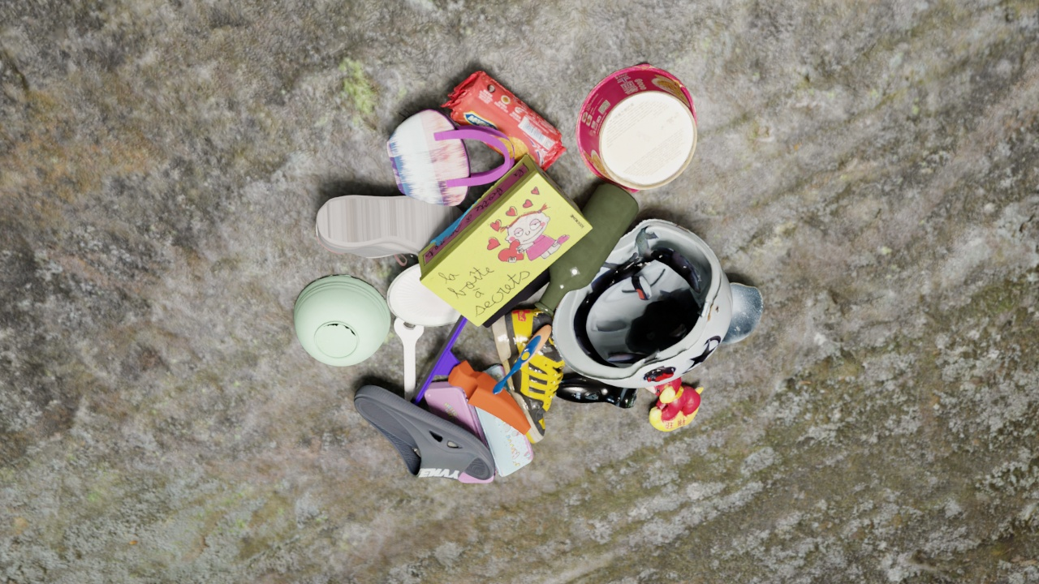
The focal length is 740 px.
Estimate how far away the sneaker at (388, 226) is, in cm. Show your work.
Edges: (316, 215), (458, 215)
Physical size parallel to the image plane: about 20.9 cm
Apparent size = 458 - 316 = 142 px
Depth = focal length * physical size / apparent size = 740 * 20.9 / 142 = 108.9 cm
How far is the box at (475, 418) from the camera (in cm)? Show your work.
Edges: (477, 372), (513, 472)
Physical size parallel to the image plane: about 18.1 cm
Apparent size = sqrt((513 - 477)^2 + (472 - 372)^2) = 106 px
Depth = focal length * physical size / apparent size = 740 * 18.1 / 106 = 126.4 cm
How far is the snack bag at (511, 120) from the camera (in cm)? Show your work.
Edges: (453, 87), (555, 161)
Physical size parallel to the image plane: about 17.4 cm
Apparent size = sqrt((555 - 453)^2 + (161 - 87)^2) = 126 px
Depth = focal length * physical size / apparent size = 740 * 17.4 / 126 = 102.2 cm
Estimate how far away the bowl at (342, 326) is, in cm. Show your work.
Edges: (293, 319), (391, 319)
Physical size parallel to the image plane: about 15.1 cm
Apparent size = 391 - 293 = 98 px
Depth = focal length * physical size / apparent size = 740 * 15.1 / 98 = 114.0 cm
